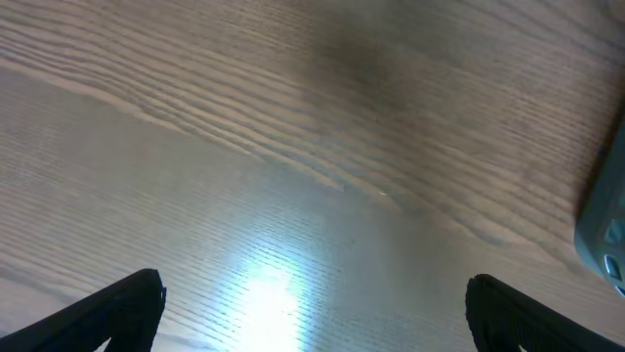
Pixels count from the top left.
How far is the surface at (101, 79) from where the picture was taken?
11.6 inches
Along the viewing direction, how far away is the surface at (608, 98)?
11.3 inches
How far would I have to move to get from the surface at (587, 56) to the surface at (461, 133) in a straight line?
5.3 inches
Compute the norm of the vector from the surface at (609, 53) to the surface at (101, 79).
18.5 inches
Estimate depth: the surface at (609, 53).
11.2 inches
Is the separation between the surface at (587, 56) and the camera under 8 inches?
nope
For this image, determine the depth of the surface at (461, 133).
11.4 inches
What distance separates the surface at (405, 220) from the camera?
11.6 inches
